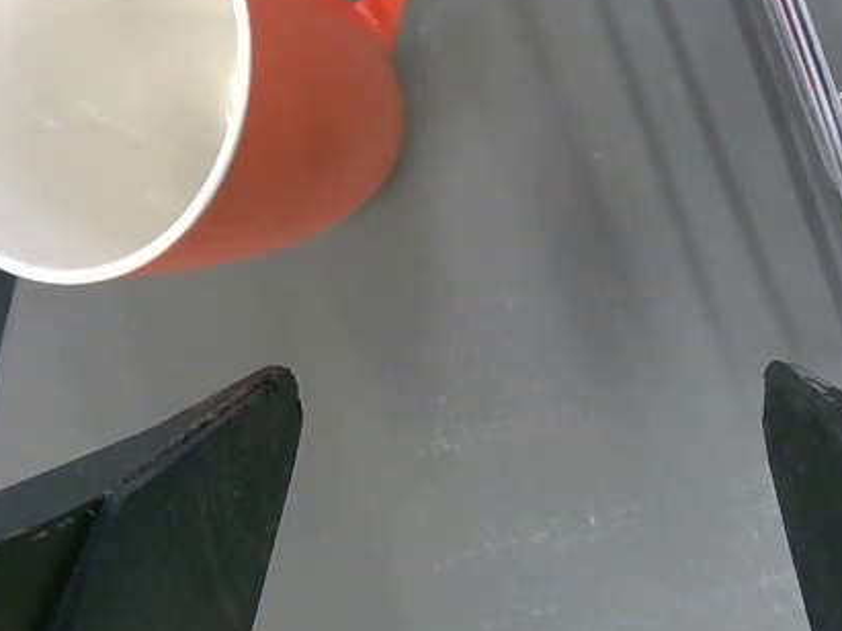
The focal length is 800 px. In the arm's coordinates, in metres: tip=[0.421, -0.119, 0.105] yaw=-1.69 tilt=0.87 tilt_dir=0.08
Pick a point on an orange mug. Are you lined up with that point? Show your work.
Orange mug: at (146, 58)
Spot straight below the gripper: (596, 342)
Gap right in the image ≈ -0.114 m
Gap up in the image ≈ 0.078 m
Image right, in the arm's axes = (cos(yaw), sin(yaw)) = (cos(-1.69), sin(-1.69)) = (-0.119, -0.993)
Image up, in the arm's axes = (-sin(yaw), cos(yaw)) = (0.993, -0.119)
Move = gap right · image right + gap up · image up = -0.114 · (-0.119, -0.993) + 0.078 · (0.993, -0.119) = (0.091, 0.104) m
Goal = tip + move = (0.421, -0.119) + (0.091, 0.104) = (0.512, -0.015) m
Length of the move = √(0.091² + 0.104²) = 0.138 m
Lined up (within 0.02 m)? 0.138 ≥ 0.02, so no
